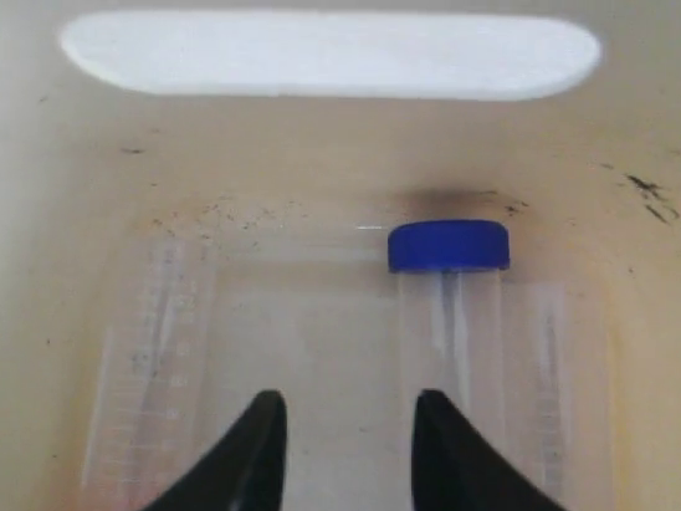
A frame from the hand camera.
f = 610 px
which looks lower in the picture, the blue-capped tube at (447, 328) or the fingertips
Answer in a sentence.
The fingertips are lower in the picture.
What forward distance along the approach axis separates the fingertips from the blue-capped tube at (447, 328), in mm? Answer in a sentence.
The remaining forward travel before the fingers are even with the blue-capped tube at (447, 328) is 71mm.
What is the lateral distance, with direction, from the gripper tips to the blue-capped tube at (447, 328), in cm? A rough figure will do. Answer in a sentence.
The side offset from the fingertips to the blue-capped tube at (447, 328) works out to 3cm to the right.
